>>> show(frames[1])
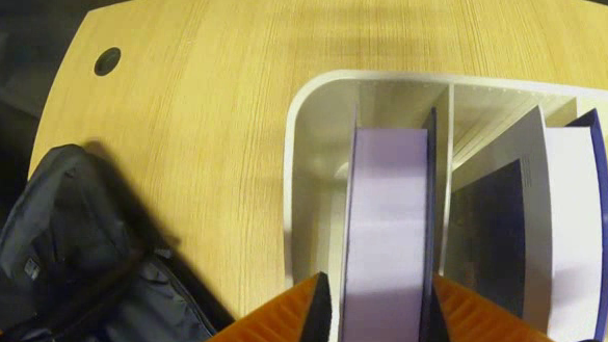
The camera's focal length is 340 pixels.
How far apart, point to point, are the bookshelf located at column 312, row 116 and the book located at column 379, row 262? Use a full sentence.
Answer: The direct distance between the bookshelf located at column 312, row 116 and the book located at column 379, row 262 works out to 0.101 m.
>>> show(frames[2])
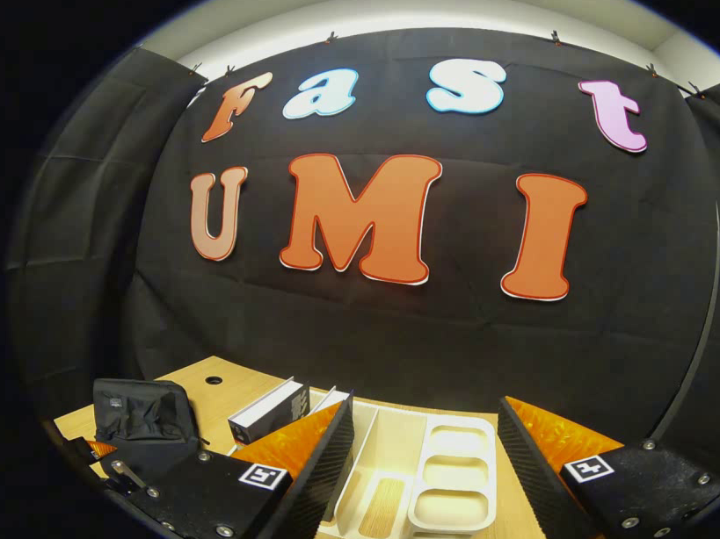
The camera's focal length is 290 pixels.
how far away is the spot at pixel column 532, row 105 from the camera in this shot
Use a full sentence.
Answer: From the lens, the spot at pixel column 532, row 105 is about 0.457 m away.
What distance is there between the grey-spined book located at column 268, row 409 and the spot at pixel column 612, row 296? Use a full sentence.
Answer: The vector from the grey-spined book located at column 268, row 409 to the spot at pixel column 612, row 296 has a length of 0.712 m.
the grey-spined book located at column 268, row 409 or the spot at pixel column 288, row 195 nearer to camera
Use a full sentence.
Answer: Between the spot at pixel column 288, row 195 and the grey-spined book located at column 268, row 409, the nearer to the camera turns out to be the grey-spined book located at column 268, row 409.
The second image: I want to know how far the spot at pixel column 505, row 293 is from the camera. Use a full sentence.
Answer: Seen from the camera, the spot at pixel column 505, row 293 lies at a depth of 0.534 m.
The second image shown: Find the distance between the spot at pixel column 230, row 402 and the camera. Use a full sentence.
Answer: The spot at pixel column 230, row 402 lies at roughly 0.610 m from the camera.
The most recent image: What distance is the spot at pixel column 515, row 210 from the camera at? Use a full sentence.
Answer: From where the picture was taken, the spot at pixel column 515, row 210 is about 0.507 m away.
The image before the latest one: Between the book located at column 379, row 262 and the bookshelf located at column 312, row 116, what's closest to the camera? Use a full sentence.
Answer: Of the book located at column 379, row 262 and the bookshelf located at column 312, row 116, the shallower in depth is the book.
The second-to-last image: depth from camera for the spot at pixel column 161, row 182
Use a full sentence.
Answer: The distance from the camera to the spot at pixel column 161, row 182 is 0.388 m.
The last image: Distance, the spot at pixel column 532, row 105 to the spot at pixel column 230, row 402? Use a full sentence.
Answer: Between the spot at pixel column 532, row 105 and the spot at pixel column 230, row 402, the distance is 1.102 m.
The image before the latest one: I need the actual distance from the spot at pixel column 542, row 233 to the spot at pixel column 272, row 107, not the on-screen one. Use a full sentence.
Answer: As the crow flies, the spot at pixel column 542, row 233 to the spot at pixel column 272, row 107 is 0.322 m.
